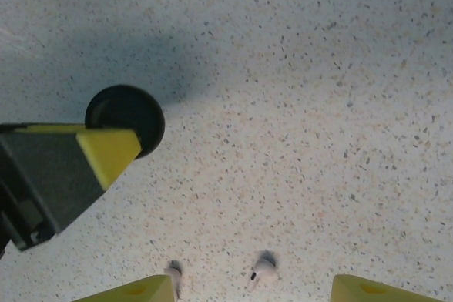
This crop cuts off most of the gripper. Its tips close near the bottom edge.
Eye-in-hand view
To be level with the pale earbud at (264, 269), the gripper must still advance 12 centimetres.
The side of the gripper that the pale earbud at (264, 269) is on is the right.
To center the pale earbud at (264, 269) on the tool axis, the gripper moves 1 centimetre right and 10 centimetres down.
